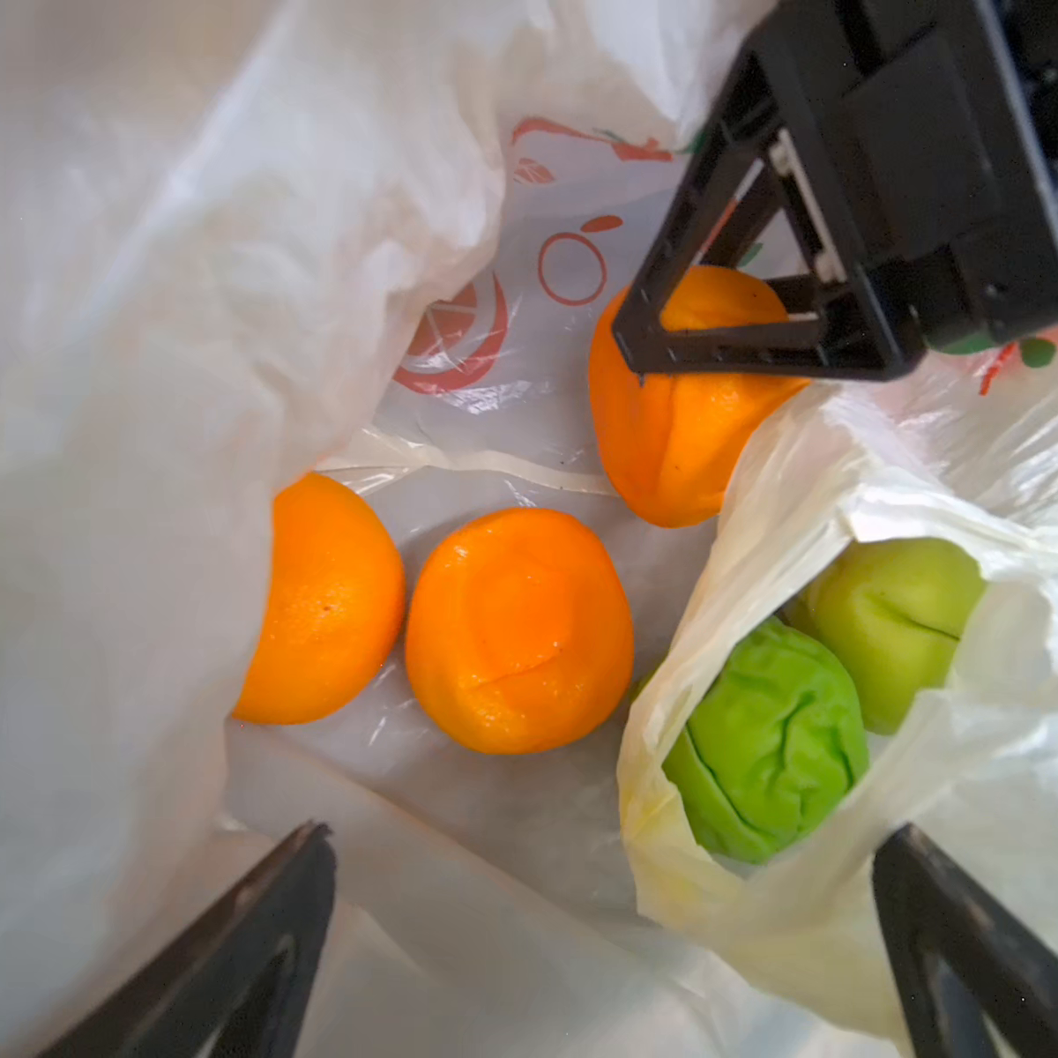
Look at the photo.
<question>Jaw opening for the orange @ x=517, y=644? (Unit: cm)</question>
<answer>Around 6.8cm.</answer>
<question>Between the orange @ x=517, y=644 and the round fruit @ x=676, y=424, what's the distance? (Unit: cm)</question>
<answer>Around 7.6cm.</answer>
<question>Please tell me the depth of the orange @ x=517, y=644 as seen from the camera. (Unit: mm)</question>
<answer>Around 177mm.</answer>
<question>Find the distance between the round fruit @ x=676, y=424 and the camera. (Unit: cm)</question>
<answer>Around 16.2cm.</answer>
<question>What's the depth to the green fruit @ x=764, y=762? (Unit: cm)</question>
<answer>Around 15.8cm.</answer>
